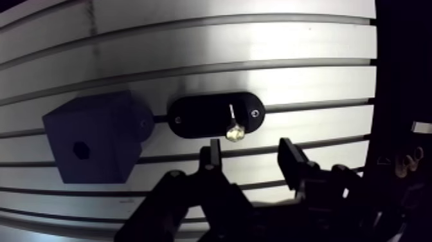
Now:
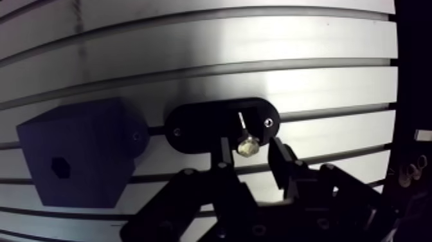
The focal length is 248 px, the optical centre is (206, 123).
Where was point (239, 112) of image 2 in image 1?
[230, 104]
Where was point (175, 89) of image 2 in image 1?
[177, 84]
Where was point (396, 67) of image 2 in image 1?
[375, 67]
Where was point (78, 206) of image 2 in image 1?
[94, 182]
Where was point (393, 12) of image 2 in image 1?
[374, 17]
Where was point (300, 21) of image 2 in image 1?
[285, 26]
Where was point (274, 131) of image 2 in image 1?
[259, 121]
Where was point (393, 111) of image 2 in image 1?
[372, 106]
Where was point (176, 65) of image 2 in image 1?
[177, 64]
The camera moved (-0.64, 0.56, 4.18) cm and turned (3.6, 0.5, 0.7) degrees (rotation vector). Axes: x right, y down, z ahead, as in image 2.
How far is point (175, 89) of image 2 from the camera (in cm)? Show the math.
In image 1: (177, 84)
Lens distortion: small
Corrected for the turn = (177, 84) rotated by (-3.6, -0.5, -0.7) degrees = (175, 100)
Shift in y = 100 - 89 = 11 px
Pixels from centre = 100 - 123 = -23 px
Depth = (focal length * move down - pixels from centre * move ahead) / shift = (248 * 0.56 - (-23) * 4.18) / 11 = (138.88 - (-96.14)) / 11 = 235.02 / 11 = 21.4 cm
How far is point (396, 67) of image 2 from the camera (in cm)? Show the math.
In image 1: (375, 67)
Lens distortion: too large to triangulate
Depth: about 20.9 cm
